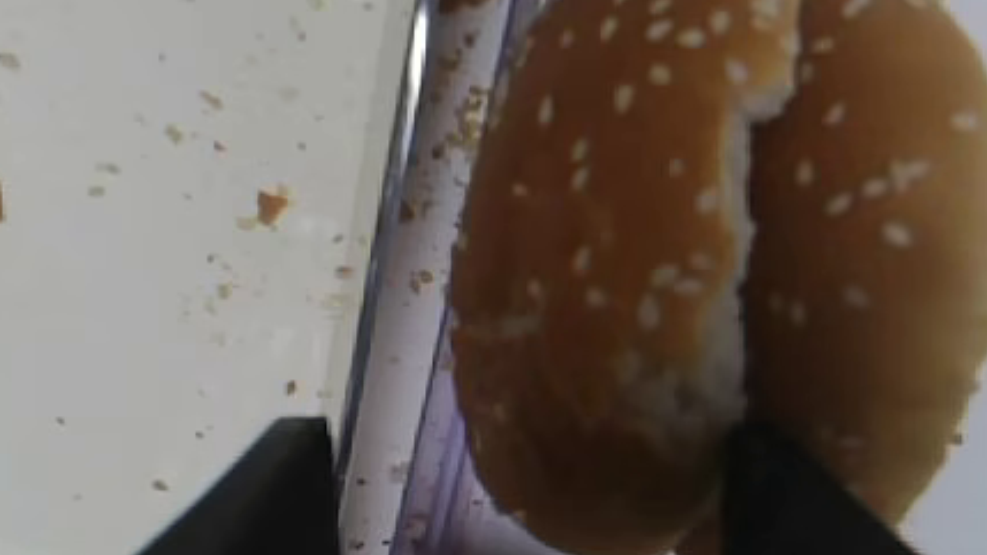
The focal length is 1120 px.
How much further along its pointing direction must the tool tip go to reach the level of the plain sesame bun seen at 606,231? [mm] ~5 mm
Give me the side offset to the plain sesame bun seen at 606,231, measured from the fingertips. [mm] Right by 8 mm
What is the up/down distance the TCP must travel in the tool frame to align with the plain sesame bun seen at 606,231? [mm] Up by 30 mm
